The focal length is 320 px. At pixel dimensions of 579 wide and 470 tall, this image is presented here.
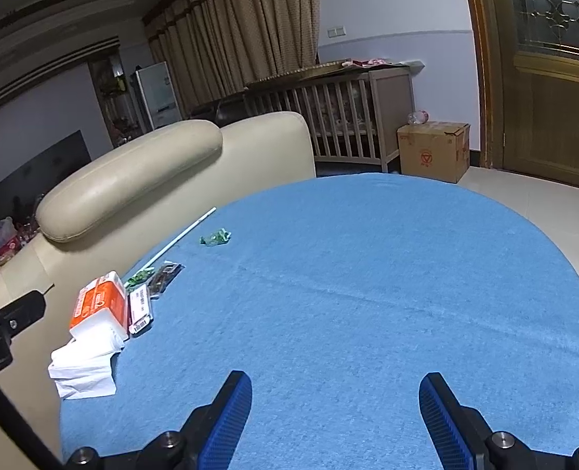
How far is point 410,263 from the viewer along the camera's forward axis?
0.440 meters

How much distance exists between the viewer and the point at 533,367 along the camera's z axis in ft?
0.769

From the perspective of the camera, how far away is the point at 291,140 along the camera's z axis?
1.019 metres

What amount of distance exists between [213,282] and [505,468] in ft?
1.678

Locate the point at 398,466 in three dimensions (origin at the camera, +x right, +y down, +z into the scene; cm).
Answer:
(8.7, 19.1, 20.4)

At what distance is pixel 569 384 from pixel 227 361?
1.287 ft

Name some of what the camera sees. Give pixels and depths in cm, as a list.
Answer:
- thin white stick (182,235): 73.5 cm
- orange tissue pack (100,312): 41.7 cm
- crumpled green wrapper (216,237): 64.8 cm
- dark snack packet (165,274): 57.8 cm
- blue cloth (353,315): 38.1 cm
- cream sofa (129,170): 64.5 cm

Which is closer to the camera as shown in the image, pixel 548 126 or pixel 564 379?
pixel 564 379

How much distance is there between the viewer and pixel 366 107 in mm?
1951

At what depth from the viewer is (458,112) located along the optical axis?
82.95 inches

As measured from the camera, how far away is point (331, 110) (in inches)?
83.45

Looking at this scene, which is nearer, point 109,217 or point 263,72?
point 109,217

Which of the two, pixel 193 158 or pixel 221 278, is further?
pixel 193 158

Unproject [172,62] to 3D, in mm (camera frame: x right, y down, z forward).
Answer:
(-1627, -2380, 3684)

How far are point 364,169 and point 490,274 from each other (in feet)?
6.441

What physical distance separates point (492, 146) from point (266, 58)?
89.23 inches

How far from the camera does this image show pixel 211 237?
2.161 ft

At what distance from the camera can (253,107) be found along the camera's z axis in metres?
2.552
